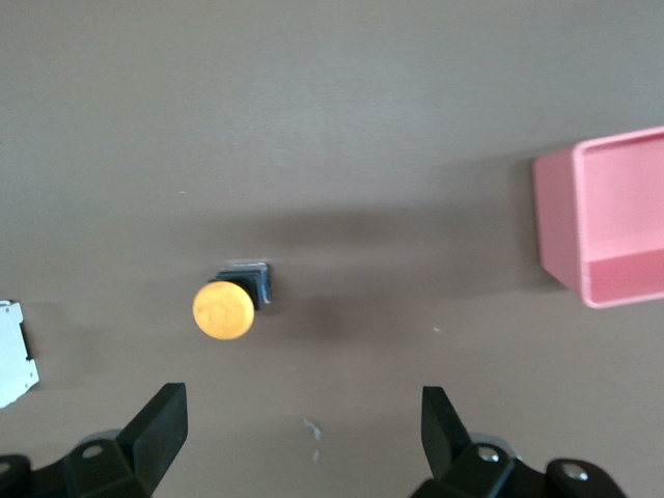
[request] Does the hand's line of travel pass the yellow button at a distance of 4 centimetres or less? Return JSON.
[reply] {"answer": false}
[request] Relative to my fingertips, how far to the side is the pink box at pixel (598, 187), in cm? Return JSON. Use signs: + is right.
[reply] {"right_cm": 22.3}
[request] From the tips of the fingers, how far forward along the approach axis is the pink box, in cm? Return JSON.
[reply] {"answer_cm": 16.5}
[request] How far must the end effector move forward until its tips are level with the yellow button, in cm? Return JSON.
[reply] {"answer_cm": 9.6}
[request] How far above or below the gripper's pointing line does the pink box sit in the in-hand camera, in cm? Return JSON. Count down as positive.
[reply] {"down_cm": -9.2}
